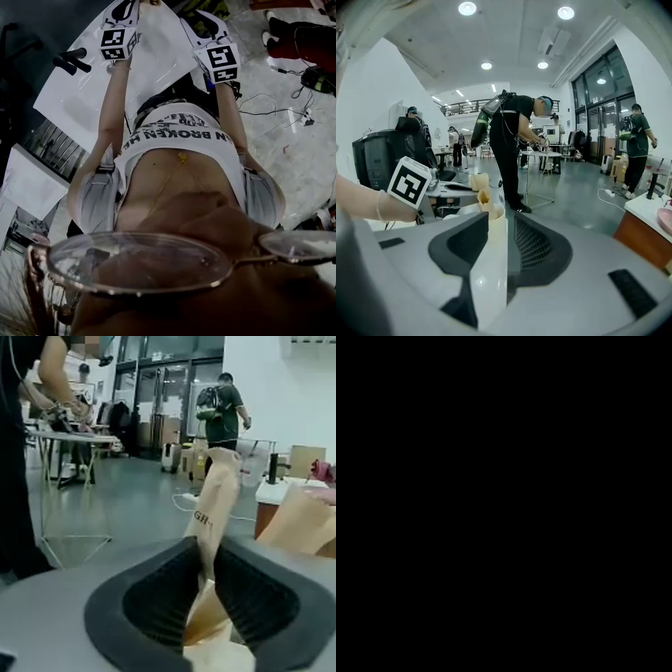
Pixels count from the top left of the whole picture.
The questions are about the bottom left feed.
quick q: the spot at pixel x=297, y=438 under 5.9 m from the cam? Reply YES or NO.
YES
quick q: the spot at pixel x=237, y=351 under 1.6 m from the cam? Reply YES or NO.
NO
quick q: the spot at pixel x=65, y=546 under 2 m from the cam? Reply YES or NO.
YES
